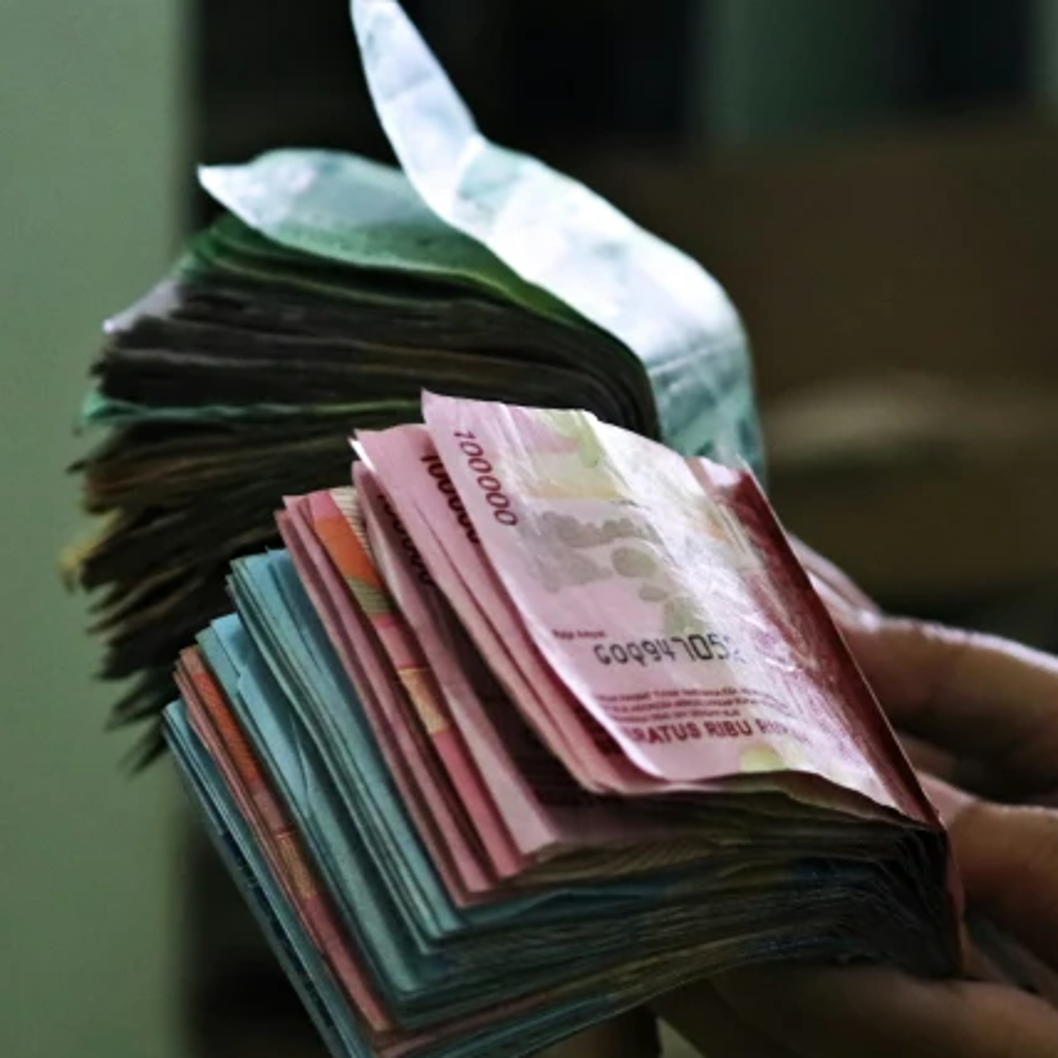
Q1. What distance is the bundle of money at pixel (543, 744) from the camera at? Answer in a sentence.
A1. From the viewpoint of this photo, the bundle of money at pixel (543, 744) is 350 mm away.

